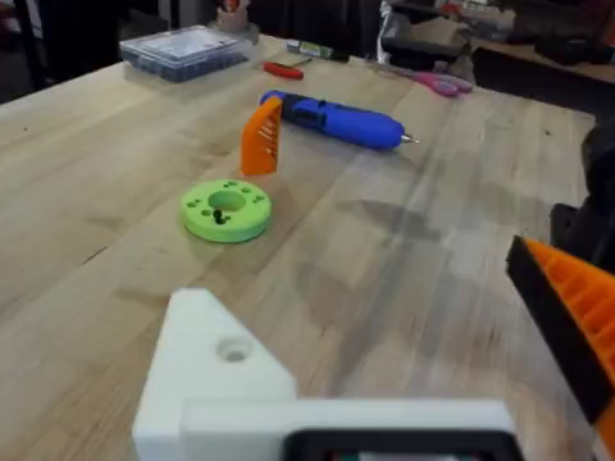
distance from camera to point (8, 96):
2.483 meters
point (491, 282) ↔ point (108, 365) distance:
0.340 meters
line length point (8, 96) to point (551, 144):
2.721 meters
excess range of point (551, 144) relative to point (491, 282):
0.281 meters
